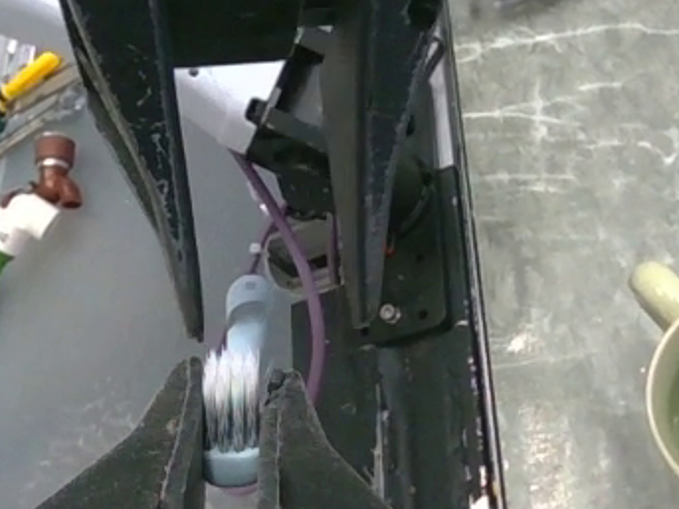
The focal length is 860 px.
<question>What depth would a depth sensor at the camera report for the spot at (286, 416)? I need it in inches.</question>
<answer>Approx. 5 in.</answer>
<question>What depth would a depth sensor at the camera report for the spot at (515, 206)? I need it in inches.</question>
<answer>Approx. 21 in.</answer>
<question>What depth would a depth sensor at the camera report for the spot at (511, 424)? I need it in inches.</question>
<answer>Approx. 19 in.</answer>
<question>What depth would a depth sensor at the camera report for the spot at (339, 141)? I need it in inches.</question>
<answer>Approx. 9 in.</answer>
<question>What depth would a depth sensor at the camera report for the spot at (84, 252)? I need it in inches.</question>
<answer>Approx. 30 in.</answer>
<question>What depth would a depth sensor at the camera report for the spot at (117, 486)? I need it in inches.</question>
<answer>Approx. 4 in.</answer>
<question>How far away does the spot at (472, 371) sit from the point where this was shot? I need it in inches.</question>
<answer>Approx. 20 in.</answer>
